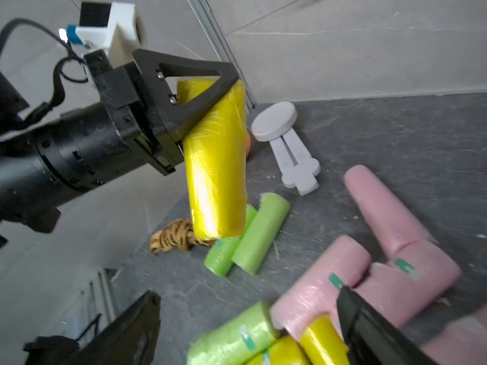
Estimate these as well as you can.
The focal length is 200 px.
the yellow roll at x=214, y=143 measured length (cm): 9
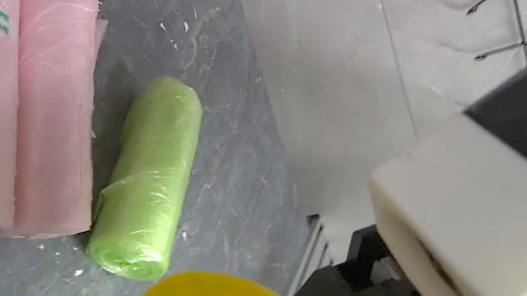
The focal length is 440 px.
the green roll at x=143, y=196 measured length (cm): 14
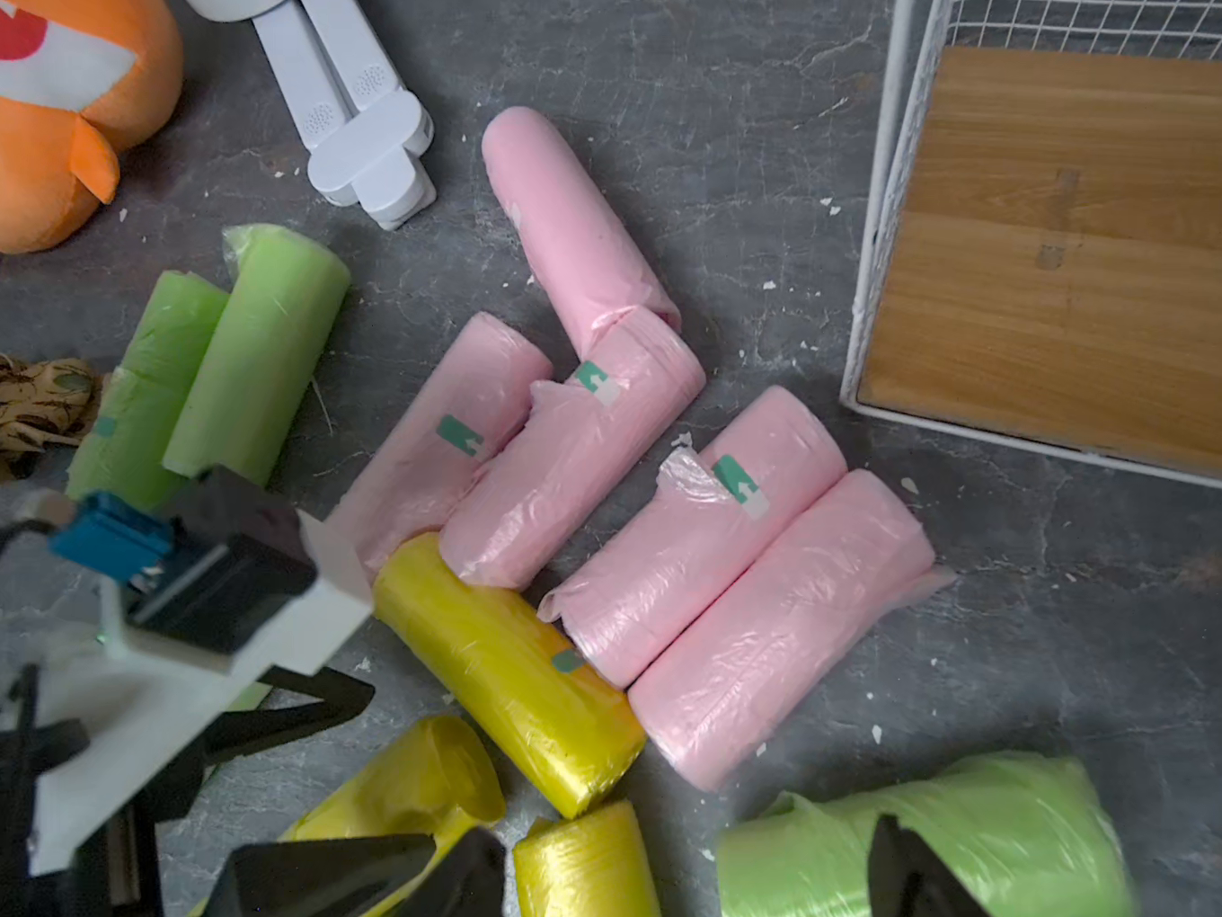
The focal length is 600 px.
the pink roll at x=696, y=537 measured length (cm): 13
